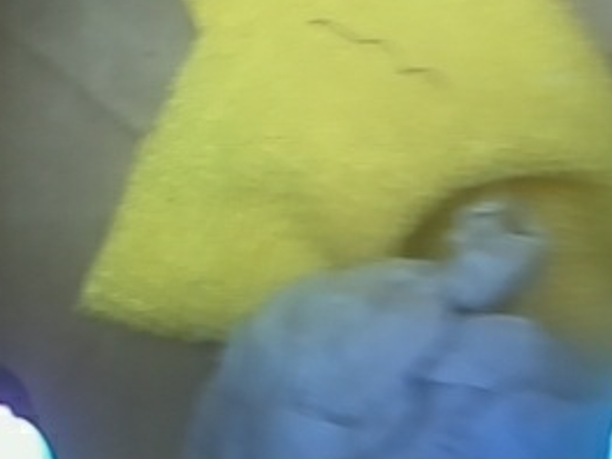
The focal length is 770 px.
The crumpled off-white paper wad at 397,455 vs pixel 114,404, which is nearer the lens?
It looks like the crumpled off-white paper wad at 397,455 is nearer.
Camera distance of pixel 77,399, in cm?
13.7 centimetres.
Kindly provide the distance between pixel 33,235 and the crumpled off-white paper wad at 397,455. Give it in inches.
Roughly 3.2 inches.
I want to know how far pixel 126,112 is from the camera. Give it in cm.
13.5 centimetres from the camera.
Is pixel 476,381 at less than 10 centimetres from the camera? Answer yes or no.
Yes
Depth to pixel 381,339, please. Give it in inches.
3.4 inches or so.
